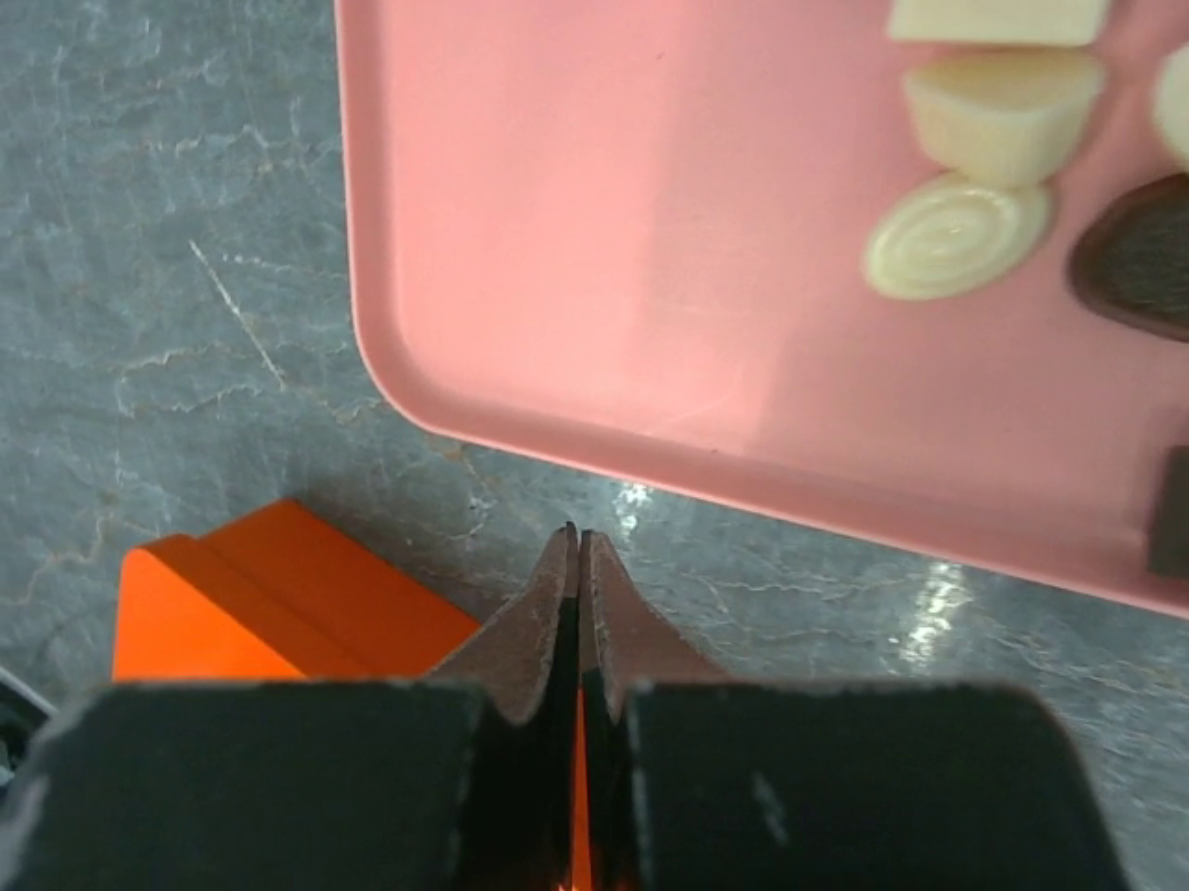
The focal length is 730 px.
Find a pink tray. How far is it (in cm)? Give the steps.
Location: (617, 203)
Edge pixels: (353, 307), (1078, 307)
Apparent span = 1078 − 353 = 725 px
Real span ≈ 19.6 cm
Depth = focal length × real span ÷ apparent span = 730 × 19.6 ÷ 725 = 19.7 cm
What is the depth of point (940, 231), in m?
0.152
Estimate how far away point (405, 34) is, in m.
0.206
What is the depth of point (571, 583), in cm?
11.4
